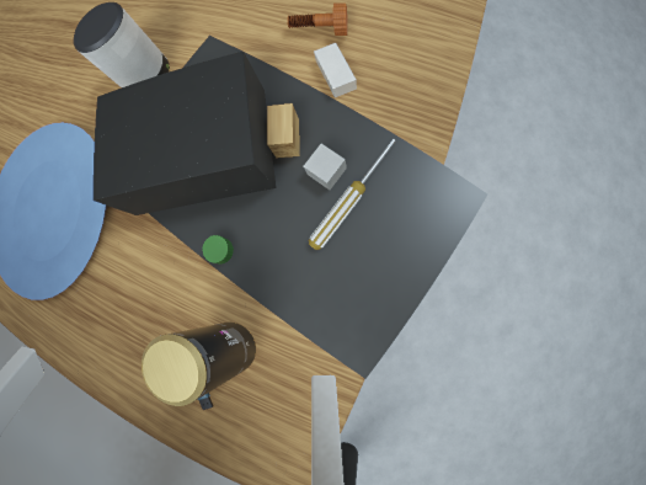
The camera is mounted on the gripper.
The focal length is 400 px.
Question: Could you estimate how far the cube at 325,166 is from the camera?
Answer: Approximately 367 millimetres.

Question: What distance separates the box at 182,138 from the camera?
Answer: It's roughly 329 millimetres from the lens.

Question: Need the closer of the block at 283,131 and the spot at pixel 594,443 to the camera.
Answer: The block at 283,131 is closer.

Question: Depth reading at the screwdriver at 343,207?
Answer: I'd say 373 millimetres.

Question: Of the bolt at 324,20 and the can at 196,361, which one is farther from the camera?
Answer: Looks like the bolt.

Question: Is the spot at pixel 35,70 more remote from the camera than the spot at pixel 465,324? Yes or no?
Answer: no

